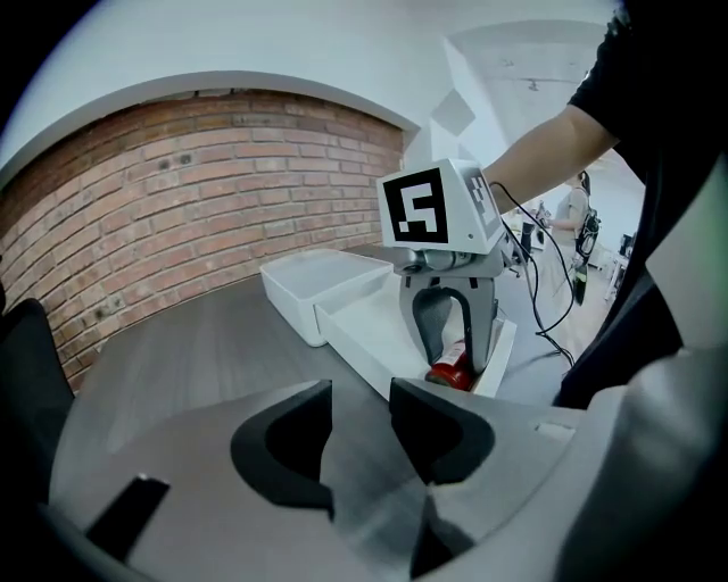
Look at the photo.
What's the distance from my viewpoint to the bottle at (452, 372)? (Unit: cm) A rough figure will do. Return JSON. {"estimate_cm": 15}
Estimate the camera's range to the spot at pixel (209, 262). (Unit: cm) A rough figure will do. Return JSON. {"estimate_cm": 46}
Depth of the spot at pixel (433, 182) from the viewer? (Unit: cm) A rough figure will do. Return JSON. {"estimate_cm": 10}
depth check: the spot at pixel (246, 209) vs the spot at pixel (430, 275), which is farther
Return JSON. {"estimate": "spot at pixel (246, 209)"}
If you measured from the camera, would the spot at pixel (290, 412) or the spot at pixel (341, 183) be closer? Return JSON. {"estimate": "spot at pixel (290, 412)"}
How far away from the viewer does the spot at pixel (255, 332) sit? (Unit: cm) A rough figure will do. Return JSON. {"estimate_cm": 30}
